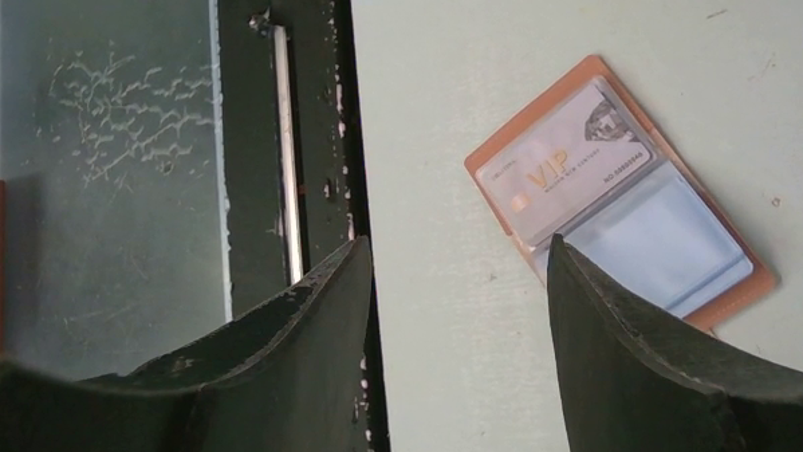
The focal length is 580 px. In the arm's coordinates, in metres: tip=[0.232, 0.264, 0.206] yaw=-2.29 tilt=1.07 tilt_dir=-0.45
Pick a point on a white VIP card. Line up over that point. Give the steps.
White VIP card: at (582, 148)
Going straight down, the gripper lands at: (612, 255)
Error right in the picture ≈ -0.013 m
Error up in the picture ≈ 0.060 m
Picture right, in the arm's axes = (cos(yaw), sin(yaw)) = (cos(-2.29), sin(-2.29)) = (-0.659, -0.752)
Picture up, in the arm's axes = (-sin(yaw), cos(yaw)) = (0.752, -0.659)
Move = error right × picture right + error up × picture up = -0.013 × (-0.659, -0.752) + 0.060 × (0.752, -0.659) = (0.054, -0.030) m
New position = tip + move = (0.232, 0.264) + (0.054, -0.030) = (0.286, 0.234) m
Length of the move = √(0.054² + (-0.030)²) = 0.062 m
Lined up to begin with (within 0.02 m)? 0.062 ≥ 0.02, so no
